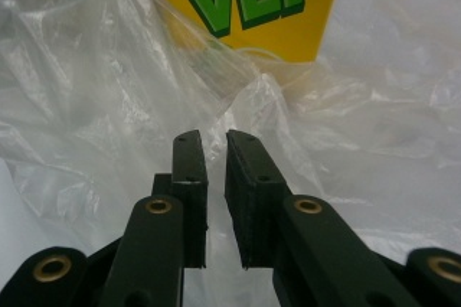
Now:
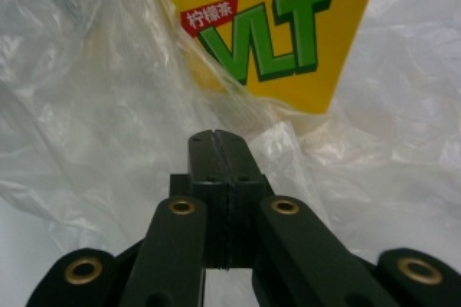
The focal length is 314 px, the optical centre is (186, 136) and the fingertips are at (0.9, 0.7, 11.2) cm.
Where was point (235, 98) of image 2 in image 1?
[215, 55]
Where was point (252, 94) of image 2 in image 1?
[233, 48]
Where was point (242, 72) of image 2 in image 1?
[225, 20]
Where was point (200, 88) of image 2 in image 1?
[180, 45]
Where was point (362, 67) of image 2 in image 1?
[351, 20]
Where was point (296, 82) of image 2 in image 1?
[281, 26]
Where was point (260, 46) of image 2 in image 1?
out of view
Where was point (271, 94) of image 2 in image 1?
[255, 43]
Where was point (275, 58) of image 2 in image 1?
[260, 0]
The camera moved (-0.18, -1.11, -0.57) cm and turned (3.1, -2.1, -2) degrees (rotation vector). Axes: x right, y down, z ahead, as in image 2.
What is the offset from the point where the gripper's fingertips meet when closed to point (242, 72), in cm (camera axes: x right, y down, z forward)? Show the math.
Match in image 1: (225, 20)
Lens distortion: small
Corrected for the turn = (225, 20) rotated by (-3.1, 2.1, 2) degrees = (240, 40)
Disparity in y = 40 - 72 = -32 px
Pixels from centre = 40 - 136 = -96 px
Depth = (focal length · move down - pixels from centre · move ahead) / disparity = (314 · (-1.11) - (-96) · (-0.57)) / (-32) = (-348.54 - 54.72) / (-32) = -403.26 / (-32) = 12.6 cm
Right of the camera = (x - centre x) · depth / focal length = (242 - 186) · 12.6 / 314 = 2.2 cm
Down from the camera = (y - centre y) · depth / focal length = (72 - 136) · 12.6 / 314 = -2.6 cm
From the fingertips = (right, down, depth) - fingertips = (2.2, -2.6, 12.6) - (0.9, 0.7, 11.2) = (1.3, -3.3, 1.4) cm
If I closed now, would that point be between the fingertips? no
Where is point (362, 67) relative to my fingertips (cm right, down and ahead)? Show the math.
Match in image 1: (351, 20)
Lens distortion: small
Corrected for the turn = (351, 20) rotated by (-3.1, 2.1, 2) degrees = (367, 43)
Disparity in y = 43 - 67 = -24 px
Pixels from centre = 43 - 136 = -93 px
Depth = (focal length · move down - pixels from centre · move ahead) / disparity = (314 · (-1.11) - (-93) · (-0.57)) / (-24) = (-348.54 - 53.01) / (-24) = -401.55 / (-24) = 16.7 cm
Right of the camera = (x - centre x) · depth / focal length = (362 - 186) · 16.7 / 314 = 9.4 cm
Down from the camera = (y - centre y) · depth / focal length = (67 - 136) · 16.7 / 314 = -3.7 cm
From the fingertips = (right, down, depth) - fingertips = (9.4, -3.7, 16.7) - (0.9, 0.7, 11.2) = (8.5, -4.4, 5.5) cm
If I closed now, would that point be between the fingertips? no
